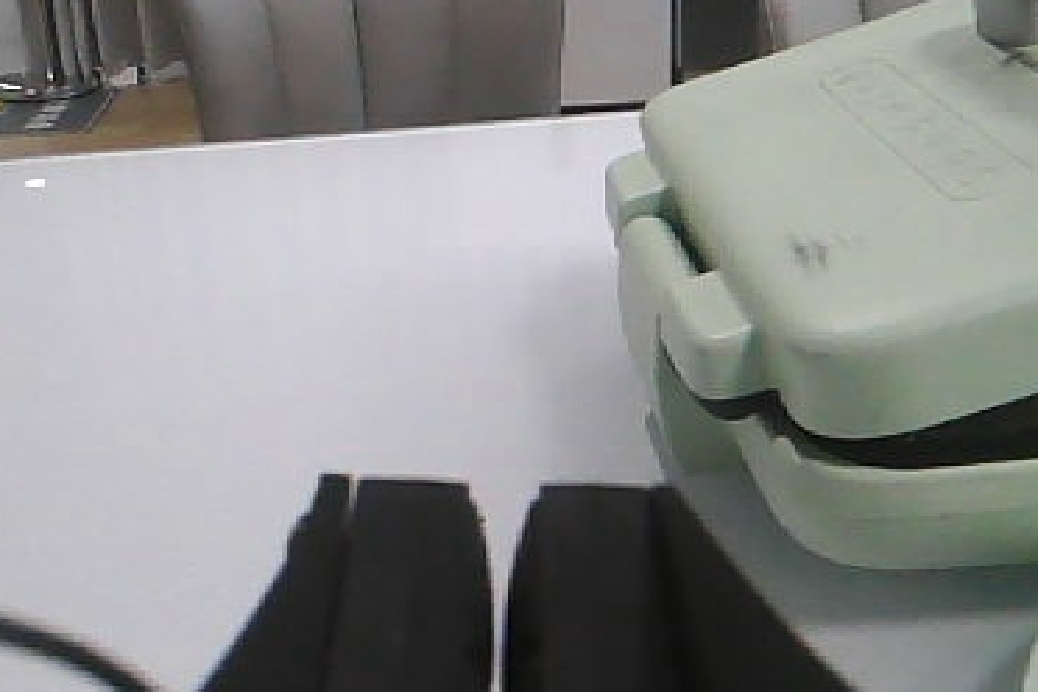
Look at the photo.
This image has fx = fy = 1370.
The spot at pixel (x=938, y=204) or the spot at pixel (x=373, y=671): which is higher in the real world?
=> the spot at pixel (x=373, y=671)
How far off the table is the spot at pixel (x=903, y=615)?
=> around 0 cm
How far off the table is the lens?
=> around 26 cm
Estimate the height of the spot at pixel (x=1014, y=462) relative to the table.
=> around 6 cm
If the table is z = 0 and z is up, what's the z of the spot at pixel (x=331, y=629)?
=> around 20 cm
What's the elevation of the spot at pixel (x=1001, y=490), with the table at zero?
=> around 5 cm
